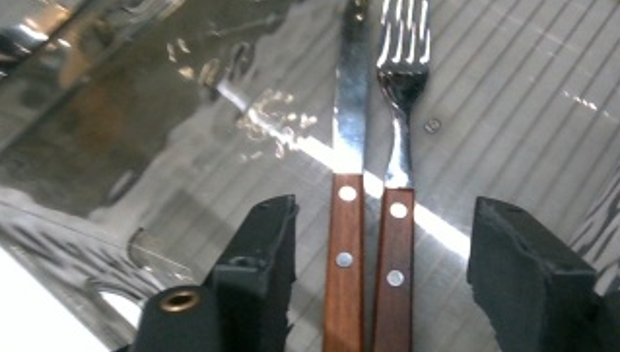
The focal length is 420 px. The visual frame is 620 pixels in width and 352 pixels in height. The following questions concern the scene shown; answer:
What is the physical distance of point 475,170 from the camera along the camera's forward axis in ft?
0.590

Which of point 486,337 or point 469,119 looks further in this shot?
point 469,119

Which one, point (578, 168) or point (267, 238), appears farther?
point (578, 168)

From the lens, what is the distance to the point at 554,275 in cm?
6.4

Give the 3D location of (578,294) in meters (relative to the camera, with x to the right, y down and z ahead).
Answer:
(0.044, 0.019, 0.064)

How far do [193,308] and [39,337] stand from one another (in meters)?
0.154

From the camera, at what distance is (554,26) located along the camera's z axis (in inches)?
7.91

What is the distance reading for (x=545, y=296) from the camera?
0.214ft

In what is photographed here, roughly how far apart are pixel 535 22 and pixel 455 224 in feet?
0.369

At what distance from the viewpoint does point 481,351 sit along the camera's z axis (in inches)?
6.03

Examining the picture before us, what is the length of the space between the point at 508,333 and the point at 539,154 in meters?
0.125

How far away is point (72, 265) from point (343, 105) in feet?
0.404

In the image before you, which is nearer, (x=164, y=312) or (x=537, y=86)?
(x=164, y=312)

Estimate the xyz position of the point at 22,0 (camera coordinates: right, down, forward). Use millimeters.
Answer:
(-158, -96, 249)

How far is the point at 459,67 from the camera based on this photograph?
19.9 cm

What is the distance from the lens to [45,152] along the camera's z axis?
0.130 metres

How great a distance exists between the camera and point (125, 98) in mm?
145

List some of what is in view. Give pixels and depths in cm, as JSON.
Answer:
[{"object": "knife", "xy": [346, 205], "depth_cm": 17.1}, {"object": "fork", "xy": [397, 187], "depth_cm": 17.9}]
